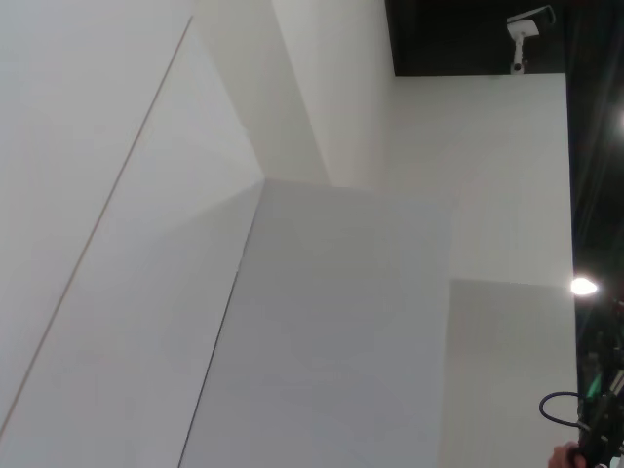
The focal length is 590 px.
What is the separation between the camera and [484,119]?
231.6 centimetres

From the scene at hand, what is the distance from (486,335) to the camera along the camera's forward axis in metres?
1.865

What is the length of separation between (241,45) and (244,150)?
207 millimetres

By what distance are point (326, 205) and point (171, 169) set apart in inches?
14.60

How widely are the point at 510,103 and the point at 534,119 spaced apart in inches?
4.73

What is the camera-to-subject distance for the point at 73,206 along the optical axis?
682 millimetres

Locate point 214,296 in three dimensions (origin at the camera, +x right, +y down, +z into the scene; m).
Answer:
(-0.154, 0.102, 1.011)

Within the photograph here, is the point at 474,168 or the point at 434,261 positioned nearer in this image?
the point at 434,261

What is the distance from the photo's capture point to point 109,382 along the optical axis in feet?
2.491

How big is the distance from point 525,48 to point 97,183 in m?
2.058

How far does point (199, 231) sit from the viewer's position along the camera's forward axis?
0.951 metres

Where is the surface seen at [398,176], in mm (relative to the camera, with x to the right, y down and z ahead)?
(352, -228, 2251)

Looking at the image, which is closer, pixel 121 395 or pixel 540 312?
pixel 121 395

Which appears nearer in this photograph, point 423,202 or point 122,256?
point 122,256

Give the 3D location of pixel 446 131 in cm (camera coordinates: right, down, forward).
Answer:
(54.7, -41.2, 231.9)

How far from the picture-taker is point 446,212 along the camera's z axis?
111.3 centimetres

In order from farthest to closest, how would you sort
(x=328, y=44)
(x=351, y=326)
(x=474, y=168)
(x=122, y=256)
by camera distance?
(x=474, y=168), (x=328, y=44), (x=351, y=326), (x=122, y=256)

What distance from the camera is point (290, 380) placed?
3.188 feet

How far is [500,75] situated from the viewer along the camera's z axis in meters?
2.419

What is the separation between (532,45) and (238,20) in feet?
5.219

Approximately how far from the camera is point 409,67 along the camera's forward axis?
2.480 meters

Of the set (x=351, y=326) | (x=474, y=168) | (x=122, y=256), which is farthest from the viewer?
(x=474, y=168)

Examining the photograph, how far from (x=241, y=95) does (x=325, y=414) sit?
608 millimetres
